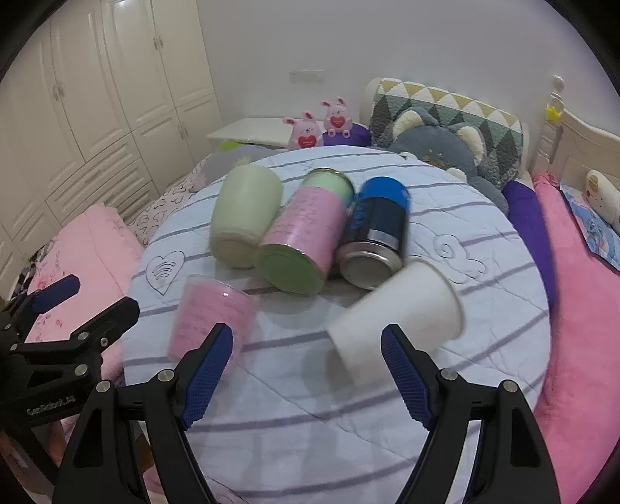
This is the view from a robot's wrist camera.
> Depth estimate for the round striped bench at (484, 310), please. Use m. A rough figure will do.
approximately 0.19 m
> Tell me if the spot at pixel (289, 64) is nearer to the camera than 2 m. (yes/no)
yes
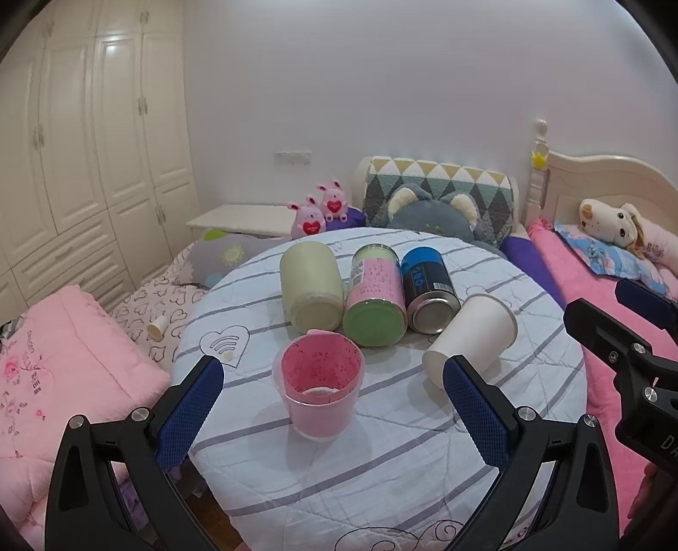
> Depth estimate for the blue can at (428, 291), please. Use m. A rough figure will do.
approximately 0.27 m
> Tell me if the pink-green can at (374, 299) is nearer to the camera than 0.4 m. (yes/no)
yes
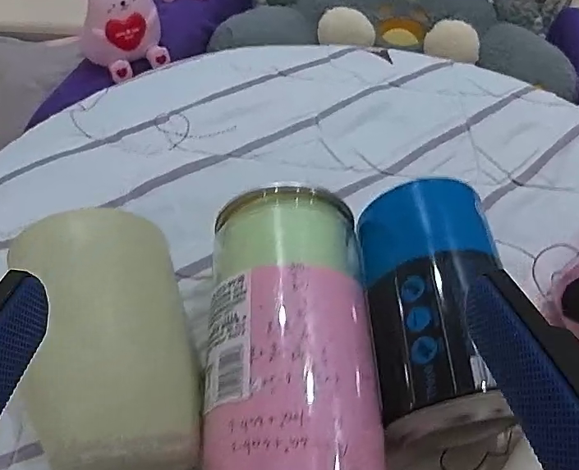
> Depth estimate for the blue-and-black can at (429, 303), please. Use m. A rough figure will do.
approximately 0.19 m
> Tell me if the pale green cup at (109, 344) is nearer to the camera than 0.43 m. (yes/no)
yes
